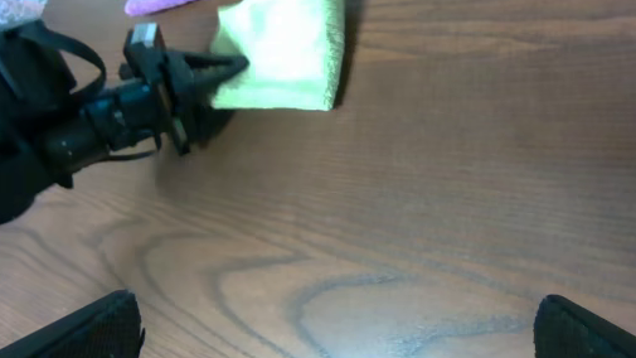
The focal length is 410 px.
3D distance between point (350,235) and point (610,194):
17.3 cm
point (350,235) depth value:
31.7 cm
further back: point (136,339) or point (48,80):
Point (48,80)
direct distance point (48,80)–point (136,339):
30.6 cm
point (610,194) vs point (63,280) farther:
Point (63,280)
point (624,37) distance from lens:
25.8 cm
